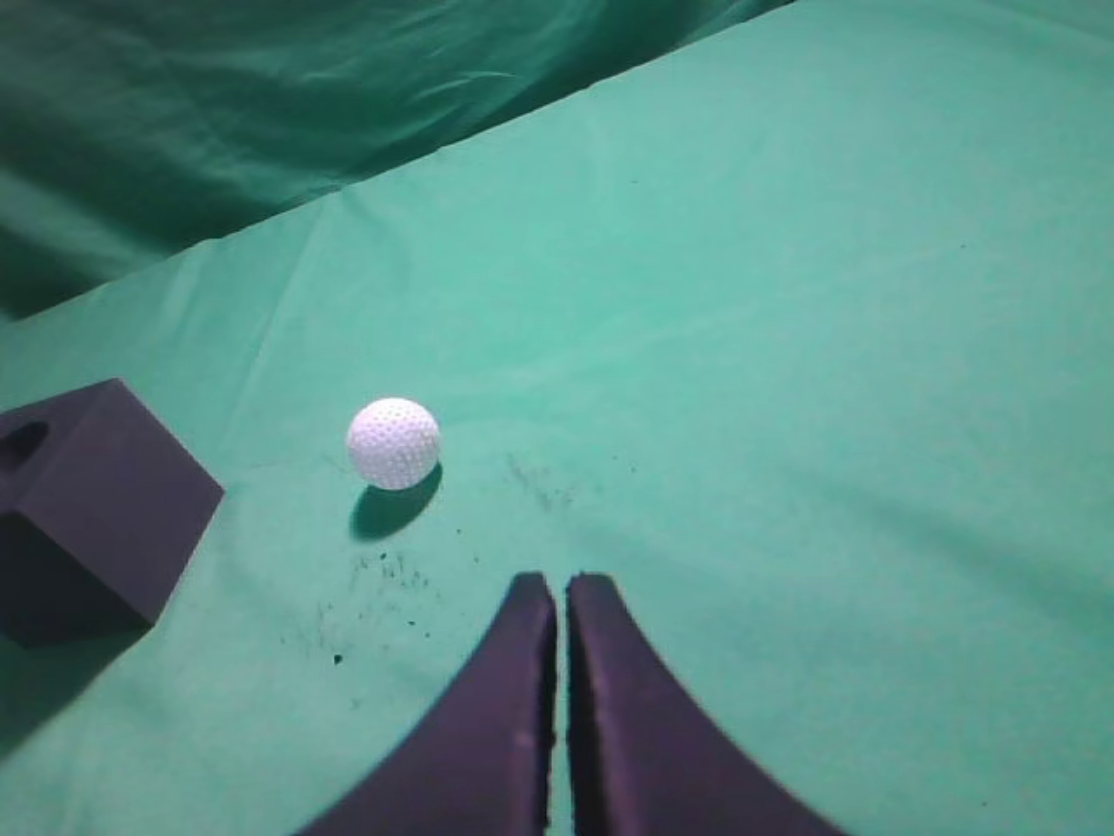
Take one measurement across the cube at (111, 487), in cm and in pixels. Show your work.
True size ~ 11.2 cm
Endpoints: (111, 380), (111, 634)
Size in pixels = 634 - 380 = 254 px
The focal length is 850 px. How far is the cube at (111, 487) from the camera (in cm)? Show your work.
Distance = focal length * true size / size in pixels = 850 * 11.2 / 254 = 37.5 cm
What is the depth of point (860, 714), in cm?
22.2
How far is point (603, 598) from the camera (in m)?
0.100
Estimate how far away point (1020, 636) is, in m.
0.220
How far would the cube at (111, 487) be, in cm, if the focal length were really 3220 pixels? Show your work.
Distance = focal length * true size / size in pixels = 3220 * 11.2 / 254 = 142.0 cm
